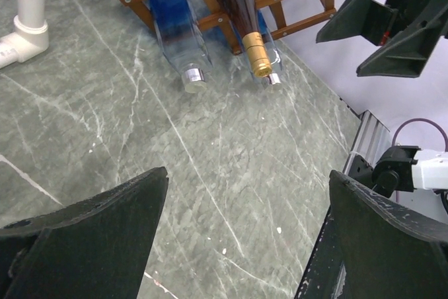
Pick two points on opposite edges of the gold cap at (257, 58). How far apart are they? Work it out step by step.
True span ≈ 6.9 cm
Edges: (249, 33), (264, 76)
Span in the image = √((264 - 249)² + (76 - 33)²) = 46 px
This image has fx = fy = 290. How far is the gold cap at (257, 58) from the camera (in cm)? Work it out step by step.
Distance = focal length × true span / span in the image = 290 × 6.9 / 46 = 43.5 cm
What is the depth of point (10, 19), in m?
0.392
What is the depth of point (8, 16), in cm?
39.3
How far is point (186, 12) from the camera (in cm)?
43.9
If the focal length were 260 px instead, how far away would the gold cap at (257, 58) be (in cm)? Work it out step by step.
Distance = focal length × true span / span in the image = 260 × 6.9 / 46 = 39.0 cm
